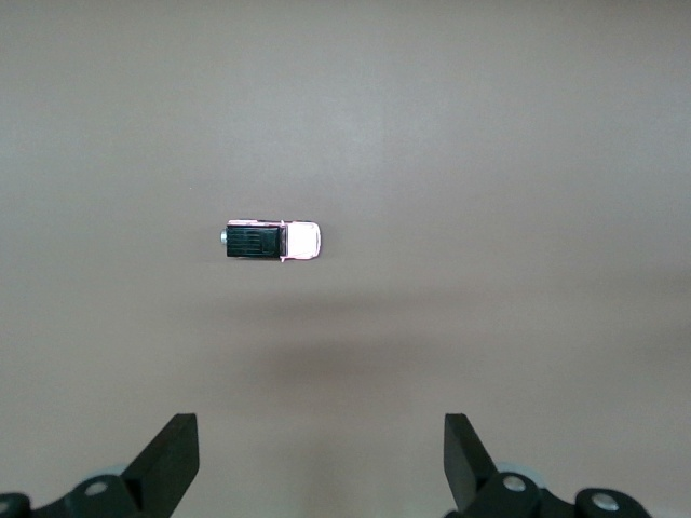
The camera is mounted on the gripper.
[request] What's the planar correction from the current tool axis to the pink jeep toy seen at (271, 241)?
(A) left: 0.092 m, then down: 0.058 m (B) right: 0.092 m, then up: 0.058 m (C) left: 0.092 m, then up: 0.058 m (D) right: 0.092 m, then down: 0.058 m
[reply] C
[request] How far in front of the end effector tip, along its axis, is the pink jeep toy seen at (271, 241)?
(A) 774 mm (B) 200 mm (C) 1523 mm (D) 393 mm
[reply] D
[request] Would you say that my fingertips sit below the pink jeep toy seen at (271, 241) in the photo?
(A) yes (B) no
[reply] A
